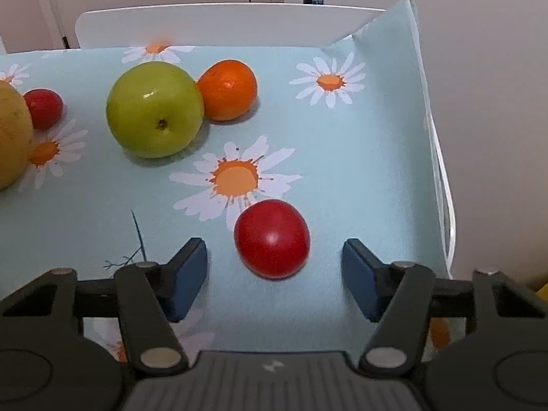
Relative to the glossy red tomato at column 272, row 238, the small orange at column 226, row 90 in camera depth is farther.
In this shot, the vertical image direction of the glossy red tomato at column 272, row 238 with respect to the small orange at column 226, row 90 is down.
